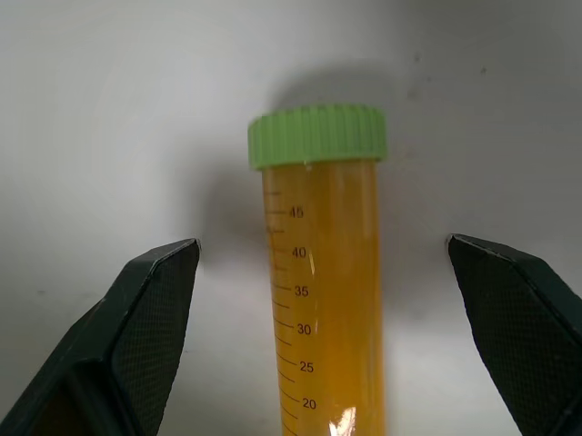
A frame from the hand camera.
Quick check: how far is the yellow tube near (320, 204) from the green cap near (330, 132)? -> ~1.7 centimeters
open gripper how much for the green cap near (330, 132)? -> ~1.2 centimeters
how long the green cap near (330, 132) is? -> ~3.4 centimeters
